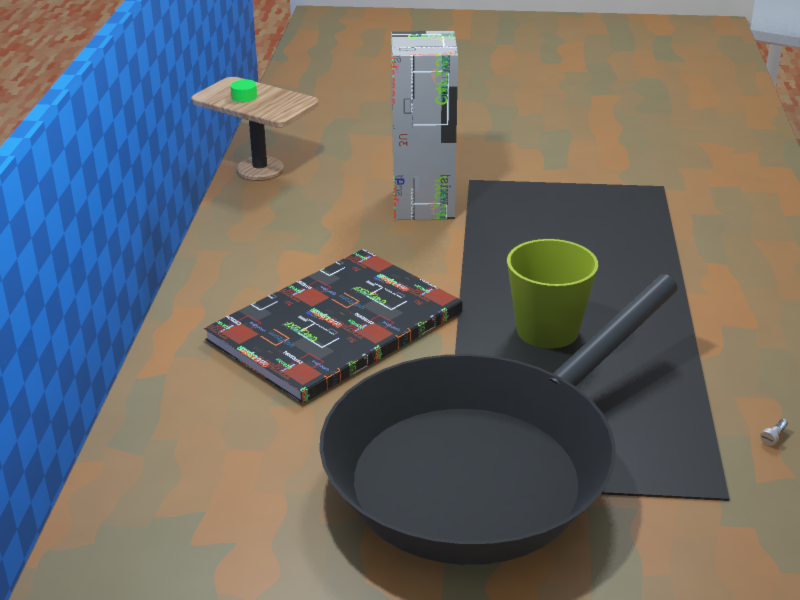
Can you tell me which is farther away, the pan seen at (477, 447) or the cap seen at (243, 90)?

The cap, by depth.

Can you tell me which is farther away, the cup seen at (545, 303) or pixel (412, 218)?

Pixel (412, 218), by depth.

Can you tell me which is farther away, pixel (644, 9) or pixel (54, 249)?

Pixel (644, 9), by depth.

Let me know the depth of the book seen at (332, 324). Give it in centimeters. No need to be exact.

119 centimetres or so.

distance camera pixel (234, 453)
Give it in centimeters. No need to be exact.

105 centimetres.

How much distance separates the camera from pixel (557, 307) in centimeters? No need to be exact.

About 114 centimetres.

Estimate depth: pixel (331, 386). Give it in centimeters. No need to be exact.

Looks like 112 centimetres.

